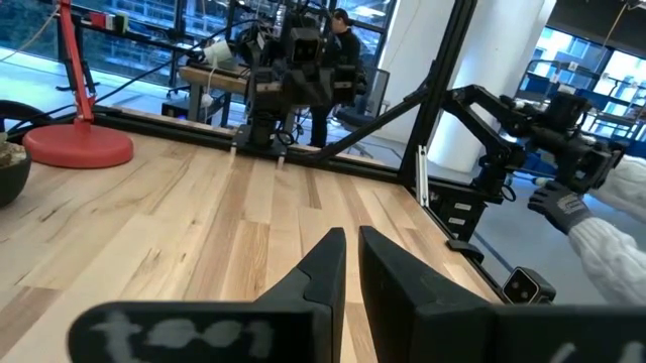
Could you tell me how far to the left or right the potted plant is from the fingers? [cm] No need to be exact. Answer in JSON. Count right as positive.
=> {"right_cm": -36}
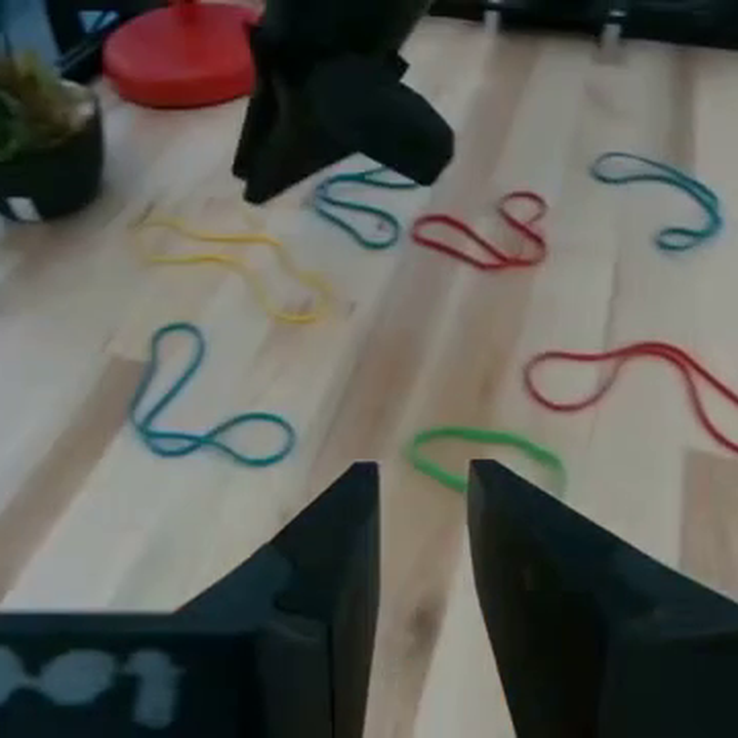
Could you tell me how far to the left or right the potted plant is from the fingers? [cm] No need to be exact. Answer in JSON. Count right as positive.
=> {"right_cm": -22}
